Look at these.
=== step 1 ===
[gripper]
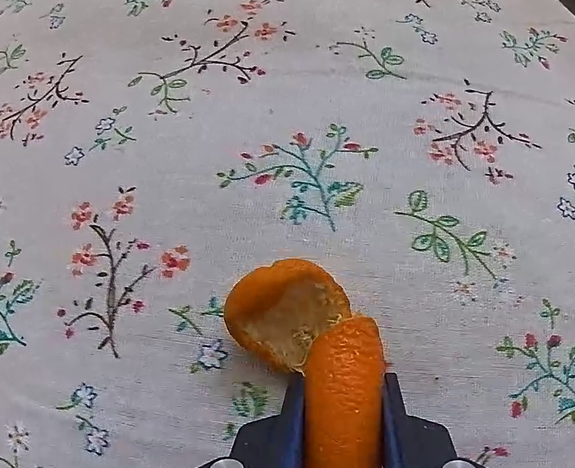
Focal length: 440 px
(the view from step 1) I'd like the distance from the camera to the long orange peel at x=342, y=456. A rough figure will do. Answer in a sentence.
The long orange peel at x=342, y=456 sits 9 cm from the camera.
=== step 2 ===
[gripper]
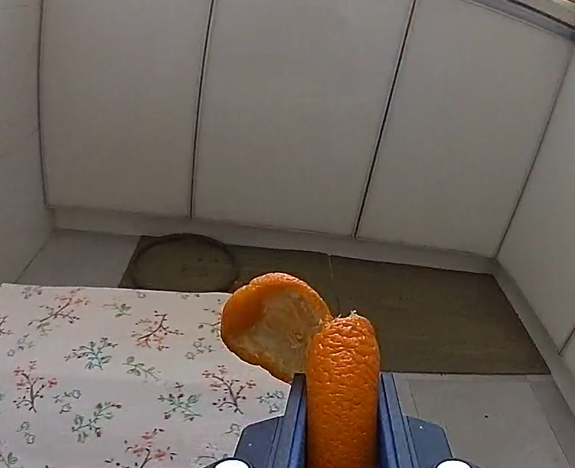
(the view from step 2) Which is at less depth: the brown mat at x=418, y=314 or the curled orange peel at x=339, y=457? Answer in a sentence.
Of the brown mat at x=418, y=314 and the curled orange peel at x=339, y=457, the camera is closer to the curled orange peel.
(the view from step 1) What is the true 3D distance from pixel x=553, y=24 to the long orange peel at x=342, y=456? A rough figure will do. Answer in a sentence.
The estimated distance from the long orange peel at x=342, y=456 to pixel x=553, y=24 is 26 cm.
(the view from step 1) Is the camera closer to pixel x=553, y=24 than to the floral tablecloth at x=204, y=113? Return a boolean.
false
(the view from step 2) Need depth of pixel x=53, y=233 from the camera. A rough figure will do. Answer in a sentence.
Relative to the camera, pixel x=53, y=233 sits at a depth of 107 cm.
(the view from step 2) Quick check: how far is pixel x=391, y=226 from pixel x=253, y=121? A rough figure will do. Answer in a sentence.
Measured in 3D, the distance from pixel x=391, y=226 to pixel x=253, y=121 is 42 cm.
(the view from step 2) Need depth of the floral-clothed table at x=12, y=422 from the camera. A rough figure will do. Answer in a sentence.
Looking through the camera, the floral-clothed table at x=12, y=422 is about 32 cm away.
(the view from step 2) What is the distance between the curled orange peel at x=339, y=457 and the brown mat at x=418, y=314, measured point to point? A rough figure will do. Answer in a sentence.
Between the curled orange peel at x=339, y=457 and the brown mat at x=418, y=314, the distance is 95 cm.
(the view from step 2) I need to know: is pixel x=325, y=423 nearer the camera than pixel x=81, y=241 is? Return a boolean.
true
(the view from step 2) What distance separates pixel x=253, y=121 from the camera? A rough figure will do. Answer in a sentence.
In camera coordinates, pixel x=253, y=121 has a depth of 93 cm.
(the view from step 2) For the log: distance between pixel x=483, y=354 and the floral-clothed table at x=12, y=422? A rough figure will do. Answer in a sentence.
Going straight from pixel x=483, y=354 to the floral-clothed table at x=12, y=422 covers 90 cm.
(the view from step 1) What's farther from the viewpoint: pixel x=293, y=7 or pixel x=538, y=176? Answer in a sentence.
In terms of distance to the camera, between pixel x=293, y=7 and pixel x=538, y=176 the larger belongs to pixel x=293, y=7.
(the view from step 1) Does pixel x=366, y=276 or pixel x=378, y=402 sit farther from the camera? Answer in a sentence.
Of pixel x=366, y=276 and pixel x=378, y=402, the one sitting further away is pixel x=366, y=276.
